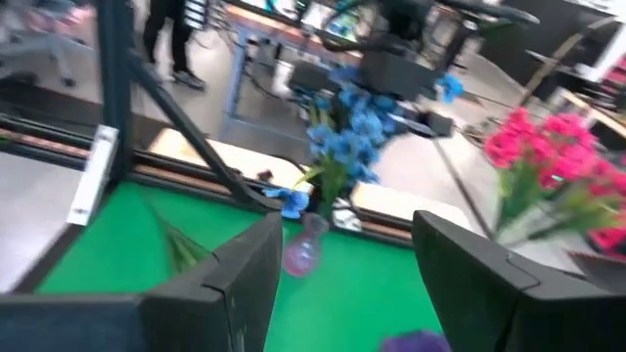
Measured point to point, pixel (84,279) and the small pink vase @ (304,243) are 29.5 centimetres apart.
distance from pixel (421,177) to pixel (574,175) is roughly 220.1 centimetres
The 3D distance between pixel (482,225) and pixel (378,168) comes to 85.4 centimetres.
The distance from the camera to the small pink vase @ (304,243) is 47.8 centimetres.
